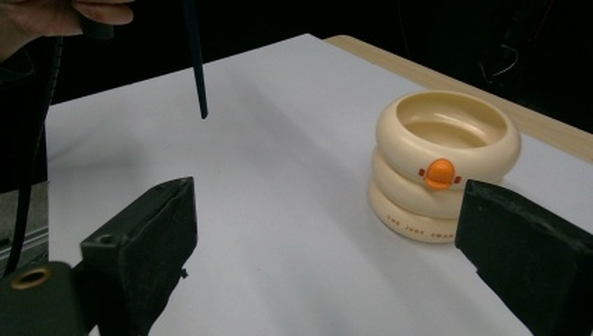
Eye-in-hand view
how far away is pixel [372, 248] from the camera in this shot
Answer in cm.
26.2 centimetres
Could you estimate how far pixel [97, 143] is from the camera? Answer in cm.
39.6 centimetres
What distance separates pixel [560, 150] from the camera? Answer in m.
0.340 metres
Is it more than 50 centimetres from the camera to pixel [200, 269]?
no
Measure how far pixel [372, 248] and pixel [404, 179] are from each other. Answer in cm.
7.2 centimetres
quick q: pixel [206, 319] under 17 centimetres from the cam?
no
